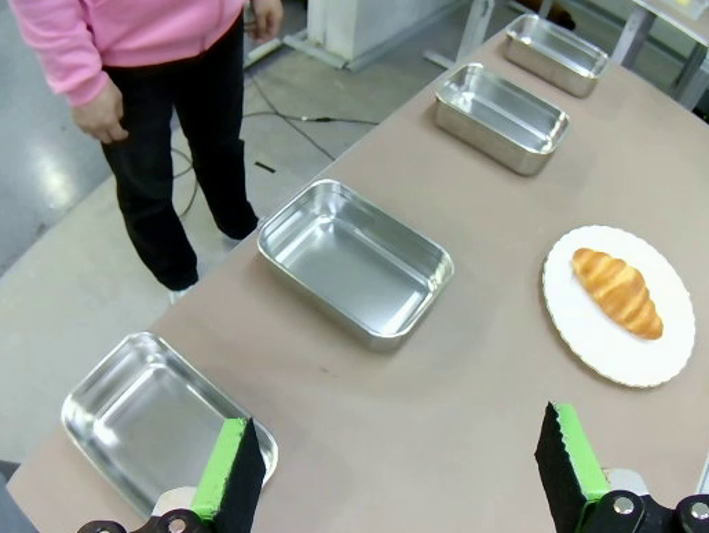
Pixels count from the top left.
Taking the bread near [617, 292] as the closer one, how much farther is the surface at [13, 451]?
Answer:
Approx. 0.683 metres
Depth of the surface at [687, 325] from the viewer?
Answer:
Approx. 0.535 metres
